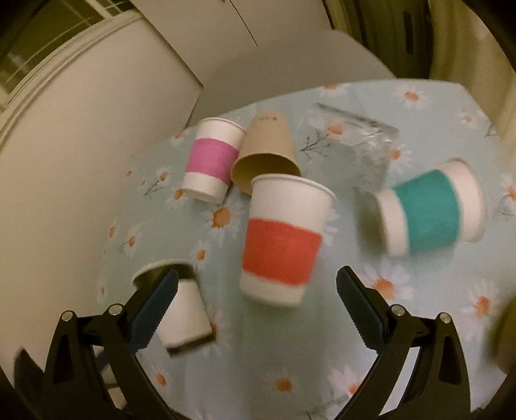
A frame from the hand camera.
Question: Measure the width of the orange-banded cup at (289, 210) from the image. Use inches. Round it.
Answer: 2 in

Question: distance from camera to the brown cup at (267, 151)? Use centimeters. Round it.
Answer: 16 cm

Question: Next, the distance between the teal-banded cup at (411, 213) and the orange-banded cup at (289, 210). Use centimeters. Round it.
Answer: 9 cm

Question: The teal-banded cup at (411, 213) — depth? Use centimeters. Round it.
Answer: 10 cm

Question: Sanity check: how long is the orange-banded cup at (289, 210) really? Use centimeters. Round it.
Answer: 9 cm

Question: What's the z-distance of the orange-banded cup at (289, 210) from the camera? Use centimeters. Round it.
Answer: 14 cm

